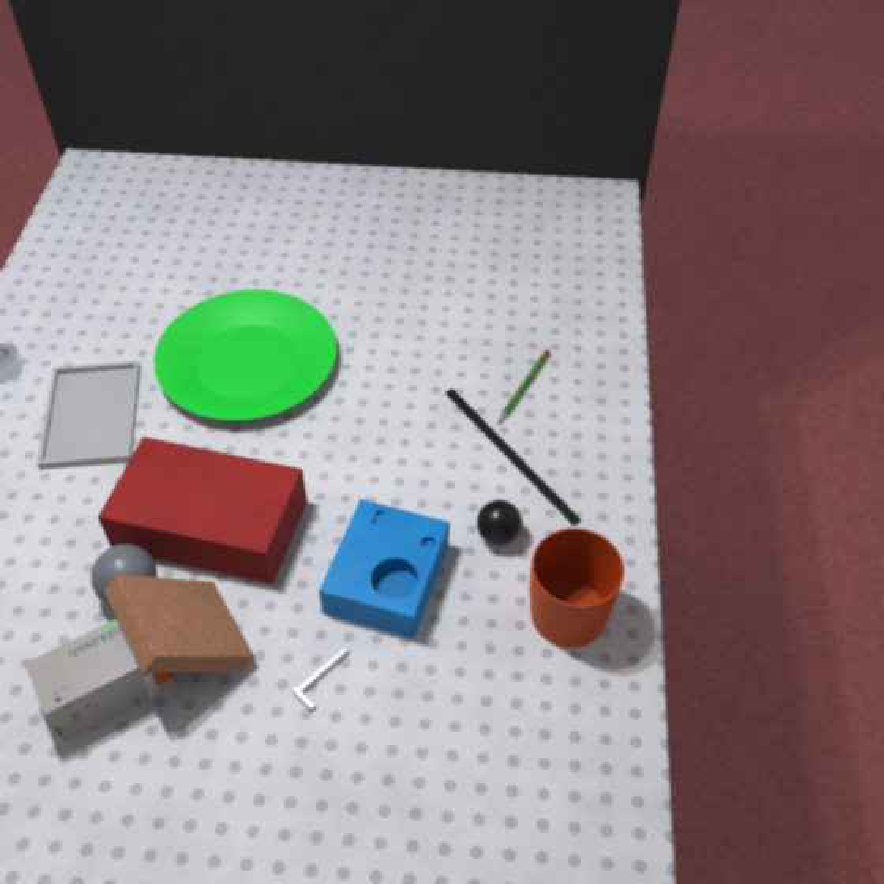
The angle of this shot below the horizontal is 51 degrees.
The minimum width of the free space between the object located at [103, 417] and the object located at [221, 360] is 0.8 in.
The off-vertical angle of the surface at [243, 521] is 90 degrees.
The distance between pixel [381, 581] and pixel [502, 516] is 4.9 in.
